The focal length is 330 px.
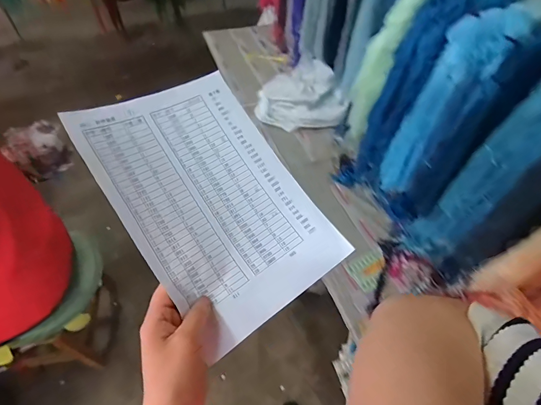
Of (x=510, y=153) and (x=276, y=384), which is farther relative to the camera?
(x=276, y=384)

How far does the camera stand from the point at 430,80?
2.397ft

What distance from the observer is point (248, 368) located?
1.252 metres

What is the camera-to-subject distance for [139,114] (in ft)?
1.273

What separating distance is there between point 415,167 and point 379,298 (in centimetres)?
35.0

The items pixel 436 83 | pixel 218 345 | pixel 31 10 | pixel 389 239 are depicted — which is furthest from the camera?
pixel 31 10

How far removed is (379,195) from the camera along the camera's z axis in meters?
1.070

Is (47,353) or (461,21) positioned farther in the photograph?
(47,353)

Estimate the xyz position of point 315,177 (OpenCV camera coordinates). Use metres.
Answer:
(0.149, -0.084, 1.114)

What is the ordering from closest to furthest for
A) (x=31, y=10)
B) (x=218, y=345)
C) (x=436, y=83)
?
1. (x=218, y=345)
2. (x=436, y=83)
3. (x=31, y=10)

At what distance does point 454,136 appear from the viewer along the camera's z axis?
2.393 feet

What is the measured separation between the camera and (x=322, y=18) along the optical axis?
1.175 metres

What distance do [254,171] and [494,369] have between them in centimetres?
31.0

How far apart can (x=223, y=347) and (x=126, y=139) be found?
0.250m

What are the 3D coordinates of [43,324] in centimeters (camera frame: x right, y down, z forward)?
(-62.1, 33.3, 91.4)

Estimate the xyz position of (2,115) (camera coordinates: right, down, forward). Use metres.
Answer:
(-1.353, -0.441, 1.689)

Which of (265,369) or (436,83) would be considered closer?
(436,83)

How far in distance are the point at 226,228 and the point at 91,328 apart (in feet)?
3.601

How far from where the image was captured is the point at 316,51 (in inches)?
49.39

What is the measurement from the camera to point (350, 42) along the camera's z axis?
1.064 metres

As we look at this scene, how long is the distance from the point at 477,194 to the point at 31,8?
2.580 metres

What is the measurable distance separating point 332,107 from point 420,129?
52.3 centimetres

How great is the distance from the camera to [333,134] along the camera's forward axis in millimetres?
1182
